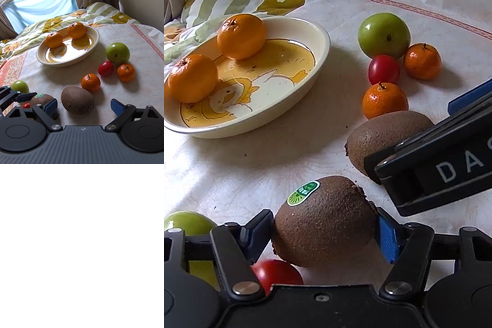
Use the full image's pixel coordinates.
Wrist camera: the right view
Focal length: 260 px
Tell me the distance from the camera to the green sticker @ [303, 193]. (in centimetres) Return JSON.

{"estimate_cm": 13.5}

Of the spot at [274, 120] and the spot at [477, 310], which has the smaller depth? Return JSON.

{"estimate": "spot at [477, 310]"}

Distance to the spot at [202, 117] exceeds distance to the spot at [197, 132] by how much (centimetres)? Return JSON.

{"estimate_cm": 5.4}

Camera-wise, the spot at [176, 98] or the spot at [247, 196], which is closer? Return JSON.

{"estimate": "spot at [247, 196]"}

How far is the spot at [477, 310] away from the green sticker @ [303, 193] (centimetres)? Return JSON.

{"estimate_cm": 10.3}

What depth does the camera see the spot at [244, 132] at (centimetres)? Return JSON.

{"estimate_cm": 21.0}

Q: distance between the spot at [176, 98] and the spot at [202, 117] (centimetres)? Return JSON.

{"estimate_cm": 4.2}

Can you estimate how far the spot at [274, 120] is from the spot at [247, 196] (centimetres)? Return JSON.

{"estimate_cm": 7.7}

